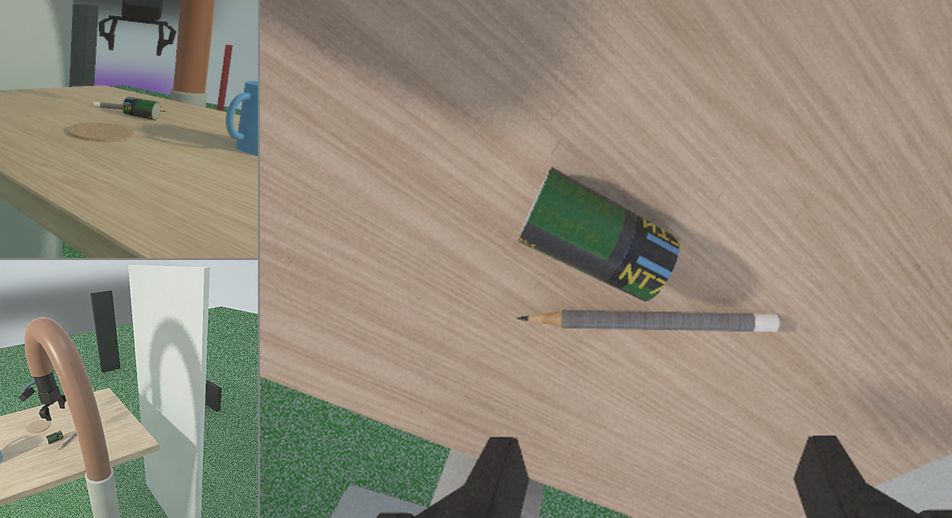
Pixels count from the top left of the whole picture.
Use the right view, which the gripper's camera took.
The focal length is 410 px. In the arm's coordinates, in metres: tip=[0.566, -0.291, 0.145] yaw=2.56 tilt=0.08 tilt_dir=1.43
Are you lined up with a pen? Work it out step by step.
Pen: pixel (659, 320)
Spot straight below the gripper: (649, 289)
Offset right in the image ≈ 0.006 m
Offset up in the image ≈ -0.037 m
Image right, in the arm's axes = (cos(yaw), sin(yaw)) = (cos(2.56), sin(2.56)) = (-0.836, 0.549)
Image up, in the arm's axes = (-sin(yaw), cos(yaw)) = (-0.549, -0.836)
Move = offset right * image right + offset up * image up = 0.006 * (-0.836, 0.549) + (-0.037) * (-0.549, -0.836) = (0.015, 0.034) m
Target = tip + move = (0.566, -0.291) + (0.015, 0.034) = (0.581, -0.257) m
Distance to move = sqrt(0.015^2 + 0.034^2) = 0.037 m
Lined up (within 0.02 m)? 0.037 >= 0.02, so no
